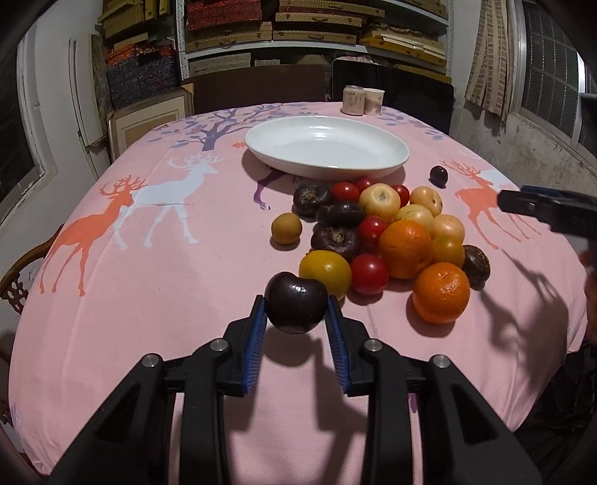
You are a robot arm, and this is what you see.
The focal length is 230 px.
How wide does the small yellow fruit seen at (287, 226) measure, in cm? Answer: Probably around 2.7 cm.
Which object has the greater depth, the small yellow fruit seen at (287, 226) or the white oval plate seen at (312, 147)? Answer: The white oval plate lies farther out.
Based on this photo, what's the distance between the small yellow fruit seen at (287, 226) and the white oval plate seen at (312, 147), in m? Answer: They're about 0.225 m apart.
